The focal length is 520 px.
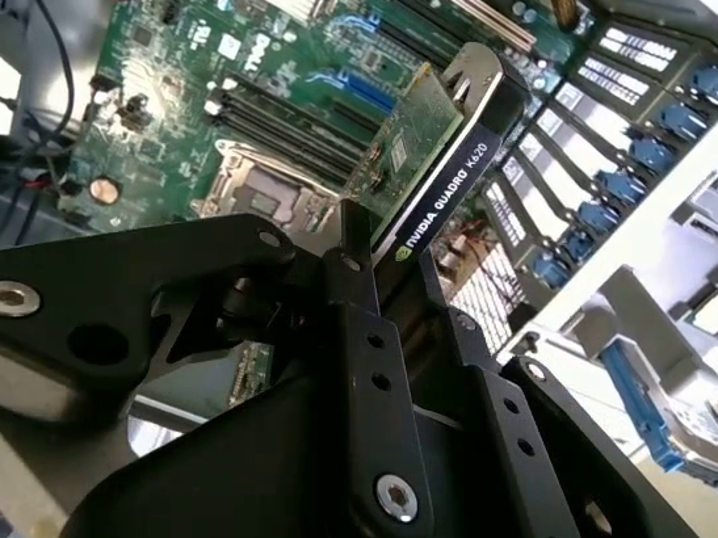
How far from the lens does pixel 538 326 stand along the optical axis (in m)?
0.288

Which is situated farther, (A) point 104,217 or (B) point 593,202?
(A) point 104,217

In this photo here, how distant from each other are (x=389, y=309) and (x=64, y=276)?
8.2cm

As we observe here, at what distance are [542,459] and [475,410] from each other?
1.4 centimetres

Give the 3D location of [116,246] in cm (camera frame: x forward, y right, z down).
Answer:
(8.4, -4.0, -0.4)

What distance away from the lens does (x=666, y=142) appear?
0.865ft

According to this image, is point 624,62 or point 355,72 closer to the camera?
point 624,62

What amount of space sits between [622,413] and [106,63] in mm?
604

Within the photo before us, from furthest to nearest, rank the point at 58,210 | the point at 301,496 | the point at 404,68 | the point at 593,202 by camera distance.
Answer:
the point at 58,210 > the point at 404,68 > the point at 593,202 > the point at 301,496

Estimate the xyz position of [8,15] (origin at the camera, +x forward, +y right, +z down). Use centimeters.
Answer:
(31.4, -21.6, -15.6)

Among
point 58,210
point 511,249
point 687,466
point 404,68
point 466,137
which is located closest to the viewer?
point 466,137

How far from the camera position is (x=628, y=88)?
11.36 inches

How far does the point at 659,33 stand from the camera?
282mm

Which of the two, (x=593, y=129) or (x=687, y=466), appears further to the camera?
(x=687, y=466)

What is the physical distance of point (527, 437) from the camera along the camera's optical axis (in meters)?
0.084

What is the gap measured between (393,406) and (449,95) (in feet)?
0.292

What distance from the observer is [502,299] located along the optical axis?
0.349 metres

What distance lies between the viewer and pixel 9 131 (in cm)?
29.6

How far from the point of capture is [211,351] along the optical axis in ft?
0.325

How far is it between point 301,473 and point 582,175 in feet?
0.903

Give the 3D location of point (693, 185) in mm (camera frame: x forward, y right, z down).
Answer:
(242, 157, -39)

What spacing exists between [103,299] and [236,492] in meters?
0.033

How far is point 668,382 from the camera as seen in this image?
1.195 feet
